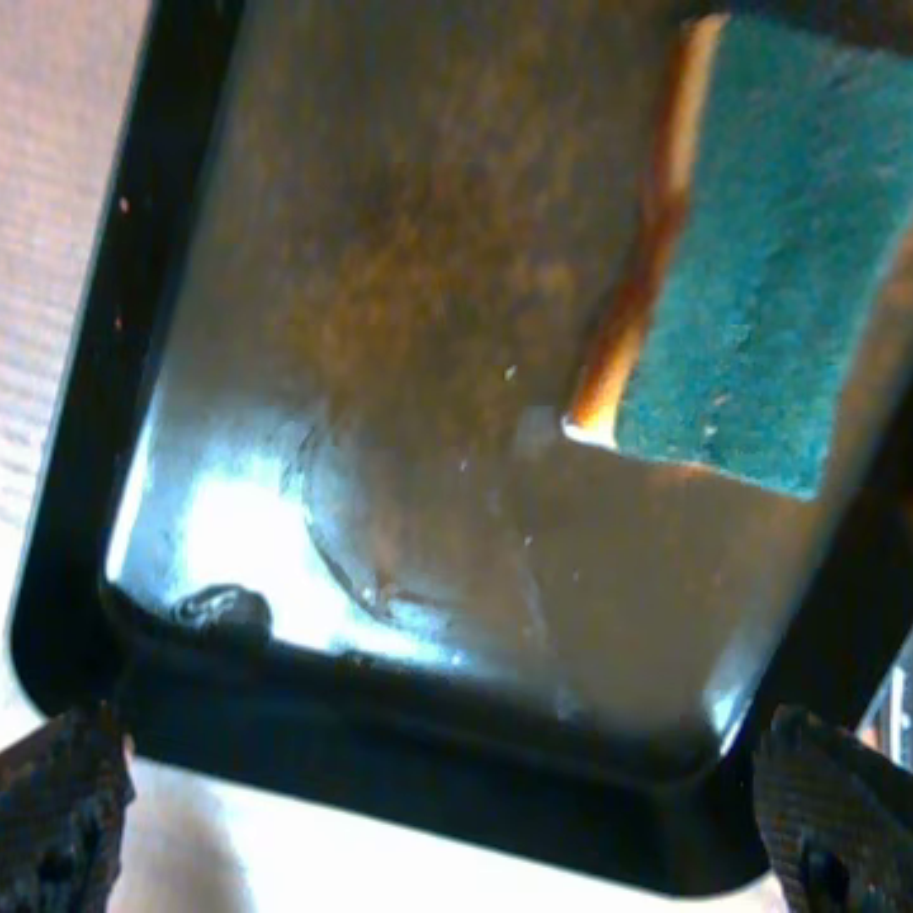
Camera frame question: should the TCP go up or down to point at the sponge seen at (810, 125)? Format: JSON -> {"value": "up"}
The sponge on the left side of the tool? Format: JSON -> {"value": false}
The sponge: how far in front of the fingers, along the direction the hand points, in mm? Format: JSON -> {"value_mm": 104}
